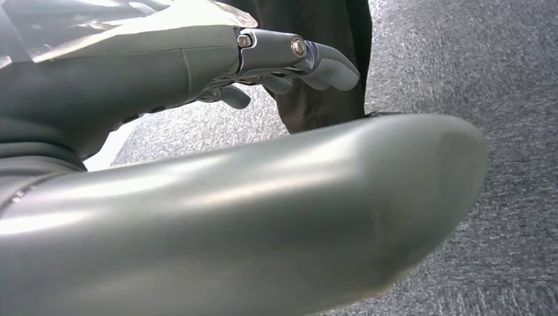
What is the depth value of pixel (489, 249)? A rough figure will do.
40 centimeters from the camera.
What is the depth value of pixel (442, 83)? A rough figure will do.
59 centimeters from the camera.
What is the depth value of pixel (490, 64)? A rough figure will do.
56 centimeters from the camera.
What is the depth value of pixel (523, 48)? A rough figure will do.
55 centimeters from the camera.
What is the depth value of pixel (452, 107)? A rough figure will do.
55 centimeters from the camera.
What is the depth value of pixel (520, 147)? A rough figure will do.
45 centimeters from the camera.
